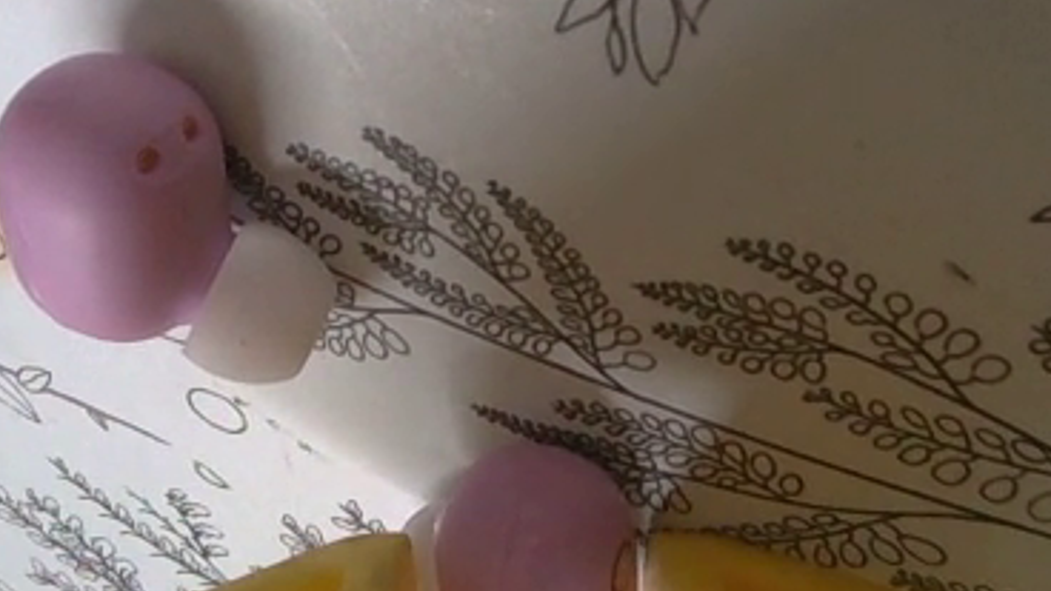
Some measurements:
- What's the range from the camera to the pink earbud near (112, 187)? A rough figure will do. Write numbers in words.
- Seven centimetres.
